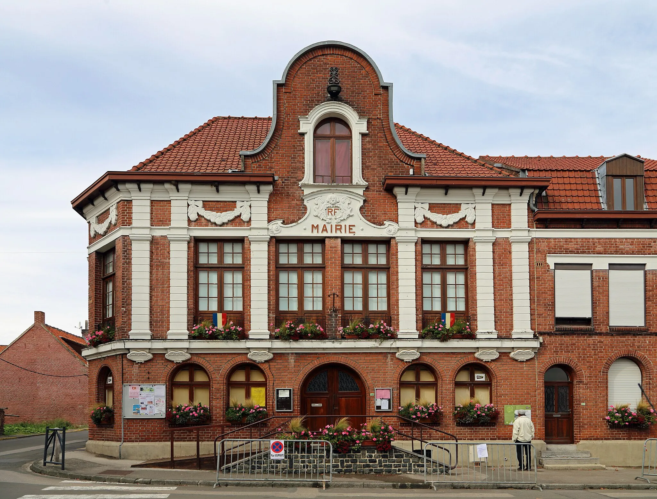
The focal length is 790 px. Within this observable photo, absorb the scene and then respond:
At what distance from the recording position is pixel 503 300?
81.8 ft

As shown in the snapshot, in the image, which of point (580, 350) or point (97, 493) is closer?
point (97, 493)

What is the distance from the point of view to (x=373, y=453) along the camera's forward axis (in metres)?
20.4

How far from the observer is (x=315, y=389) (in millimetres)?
24531

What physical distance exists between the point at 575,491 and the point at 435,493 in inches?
145

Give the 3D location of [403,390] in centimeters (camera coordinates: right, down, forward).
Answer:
(236, 441, 2461)

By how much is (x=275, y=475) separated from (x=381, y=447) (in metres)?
3.00

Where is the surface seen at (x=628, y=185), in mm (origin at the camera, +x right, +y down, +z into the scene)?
(9901, -2111, 25922)

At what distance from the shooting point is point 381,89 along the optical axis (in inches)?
1011

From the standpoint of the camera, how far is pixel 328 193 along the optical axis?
25.0 meters

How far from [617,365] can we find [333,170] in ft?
36.2

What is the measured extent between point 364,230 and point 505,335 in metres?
5.56

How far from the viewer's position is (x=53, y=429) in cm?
2123

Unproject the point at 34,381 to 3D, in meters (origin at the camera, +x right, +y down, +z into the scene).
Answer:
(-16.85, 7.58, 45.03)

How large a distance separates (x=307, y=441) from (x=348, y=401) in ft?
15.8

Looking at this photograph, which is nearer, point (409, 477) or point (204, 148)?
point (409, 477)

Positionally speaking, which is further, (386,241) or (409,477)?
(386,241)

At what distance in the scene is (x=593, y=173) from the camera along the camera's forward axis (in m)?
26.5

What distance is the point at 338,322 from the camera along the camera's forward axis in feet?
80.4

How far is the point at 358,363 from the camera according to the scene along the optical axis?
2423 centimetres

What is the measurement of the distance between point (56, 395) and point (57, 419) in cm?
137
